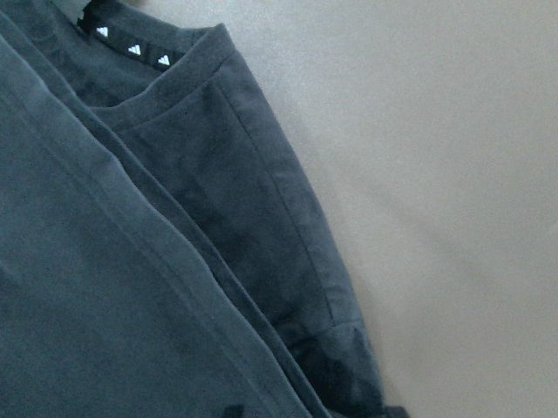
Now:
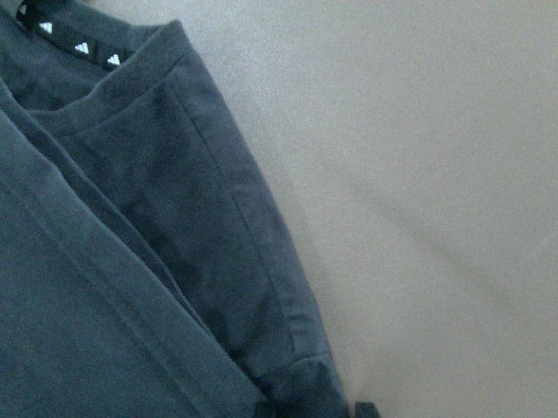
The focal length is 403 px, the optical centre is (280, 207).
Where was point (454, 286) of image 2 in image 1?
[475, 262]
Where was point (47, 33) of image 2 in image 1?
[103, 37]
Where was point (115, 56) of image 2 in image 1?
[165, 57]
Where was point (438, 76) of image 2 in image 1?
[461, 70]
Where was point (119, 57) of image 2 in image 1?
[168, 57]
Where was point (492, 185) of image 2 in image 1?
[511, 170]
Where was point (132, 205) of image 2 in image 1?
[184, 190]
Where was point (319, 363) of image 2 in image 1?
[354, 328]
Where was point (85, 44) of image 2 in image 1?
[137, 47]
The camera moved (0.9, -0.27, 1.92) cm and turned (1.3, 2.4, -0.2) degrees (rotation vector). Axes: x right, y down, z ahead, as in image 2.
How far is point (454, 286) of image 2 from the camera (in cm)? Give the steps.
Same point in image 1: (475, 262)
Lens distortion: small
With the camera's turn undone = (475, 262) rotated by (-1.3, -2.4, 0.2) degrees = (455, 271)
Disparity in y = 271 - 286 = -15 px
Pixels from centre = 271 - 207 = 64 px
Depth = (focal length × move down - pixels from centre × move ahead) / disparity = (403 × (-0.27) - 64 × 1.92) / (-15) = (-108.81 - 122.88) / (-15) = -231.69 / (-15) = 15.4 cm
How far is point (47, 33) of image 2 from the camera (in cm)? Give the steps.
Same point in image 1: (103, 37)
Lens distortion: small
With the camera's turn undone = (103, 37) rotated by (-1.3, -2.4, 0.2) degrees = (85, 44)
Disparity in x = 85 - 47 = 38 px
Pixels from centre = 85 - 280 = -195 px
Depth = (focal length × move right - pixels from centre × move ahead) / disparity = (403 × 0.9 - (-195) × 1.92) / 38 = (362.7 - (-374.4)) / 38 = 737.1 / 38 = 19.4 cm
